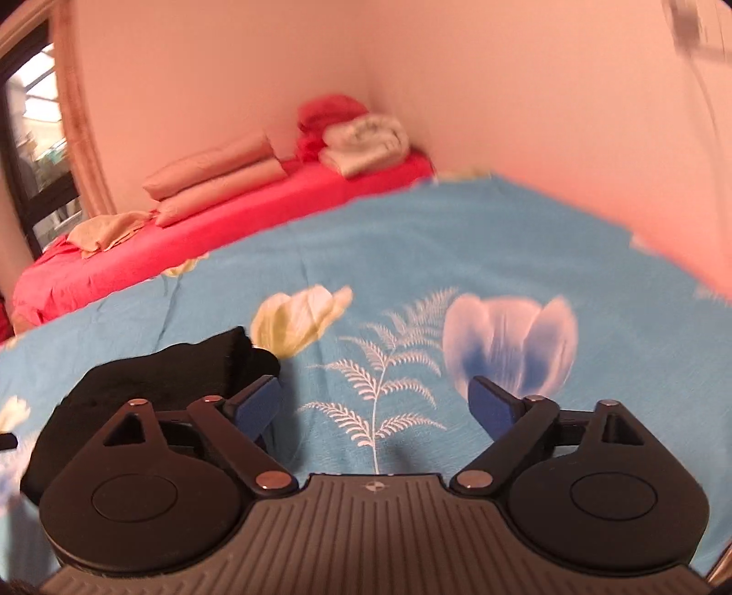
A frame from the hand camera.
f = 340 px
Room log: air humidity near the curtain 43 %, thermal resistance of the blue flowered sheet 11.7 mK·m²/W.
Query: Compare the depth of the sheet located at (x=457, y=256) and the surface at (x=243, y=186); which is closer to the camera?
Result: The sheet located at (x=457, y=256)
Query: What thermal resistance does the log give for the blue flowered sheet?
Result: The log gives 11.7 mK·m²/W for the blue flowered sheet.
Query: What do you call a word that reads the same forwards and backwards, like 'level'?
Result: A word like that is called a palindrome.
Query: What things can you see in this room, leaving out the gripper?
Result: There is a blue flowered sheet, a black cloth item, a red-covered bed or bench with folded fabrics on it, a curtain and a window.
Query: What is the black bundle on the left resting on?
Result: The black bundle is resting on the blue flowered sheet.
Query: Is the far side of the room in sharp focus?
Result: No, it's a bit blurry.
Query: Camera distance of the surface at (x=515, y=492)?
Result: 50 millimetres
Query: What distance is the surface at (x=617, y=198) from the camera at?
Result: 409 millimetres
